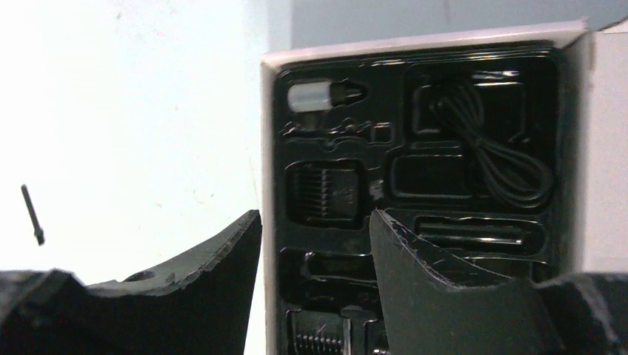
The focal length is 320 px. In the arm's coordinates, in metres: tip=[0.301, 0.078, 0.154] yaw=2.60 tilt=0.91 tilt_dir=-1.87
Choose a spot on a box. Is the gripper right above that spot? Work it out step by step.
Box: pixel (315, 251)
Spot straight below the gripper: (352, 199)
Error right in the image ≈ -0.029 m
Error up in the image ≈ -0.041 m
Image right, in the arm's axes = (cos(yaw), sin(yaw)) = (cos(2.60), sin(2.60)) = (-0.857, 0.516)
Image up, in the arm's axes = (-sin(yaw), cos(yaw)) = (-0.516, -0.857)
Move = error right × image right + error up × image up = -0.029 × (-0.857, 0.516) + (-0.041) × (-0.516, -0.857) = (0.046, 0.020) m
Target = tip + move = (0.301, 0.078) + (0.046, 0.020) = (0.347, 0.098) m
Length of the move = √(0.046² + 0.020²) = 0.050 m
Lined up (within 0.02 m)? 0.050 ≥ 0.02, so no
